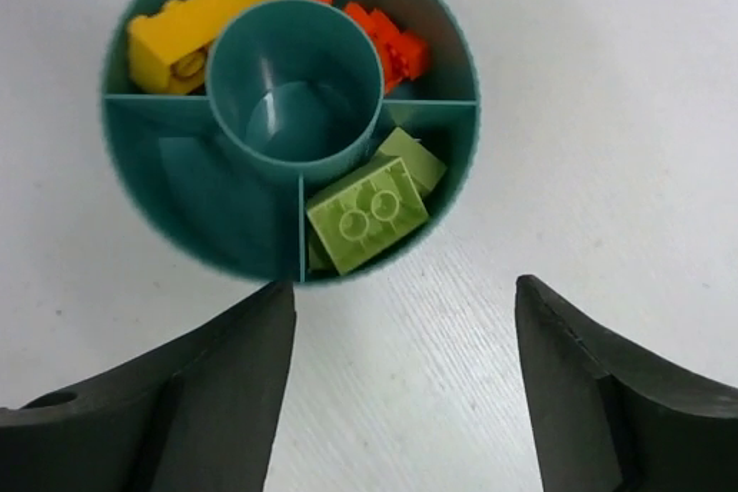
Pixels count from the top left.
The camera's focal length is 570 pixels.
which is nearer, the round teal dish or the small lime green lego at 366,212 The small lime green lego.
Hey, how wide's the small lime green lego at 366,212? About 1.8 in.
